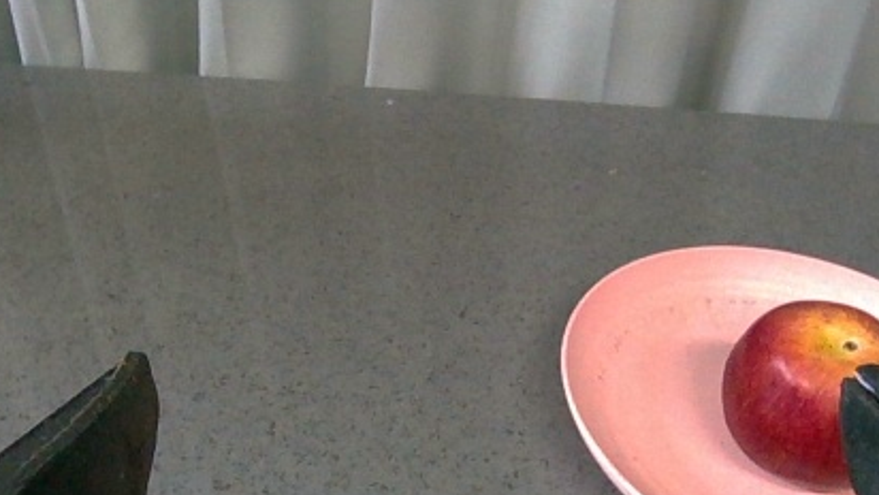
**Poking the plate near <649, 393> so it moves toward the image's vertical centre line: right or left side?**
right

**If this photo were flipped top to bottom, which half would the apple near <798, 378> appear in, right or left?**
right

**Suppose a toy car drives from the plate near <649, 393> straight to the photo's left side. Does it have to cross the middle of the photo?**
yes

